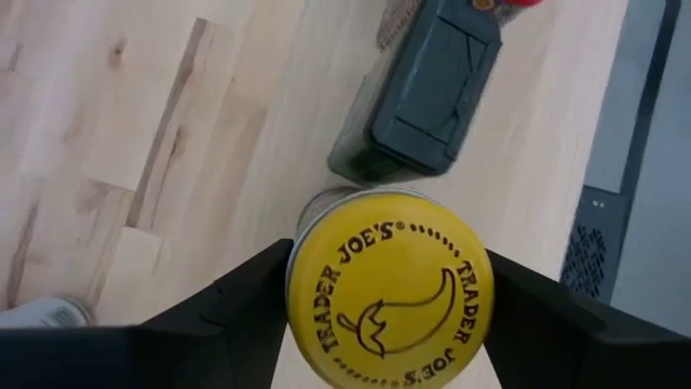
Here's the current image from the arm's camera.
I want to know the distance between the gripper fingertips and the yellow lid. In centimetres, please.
roughly 2.9 cm

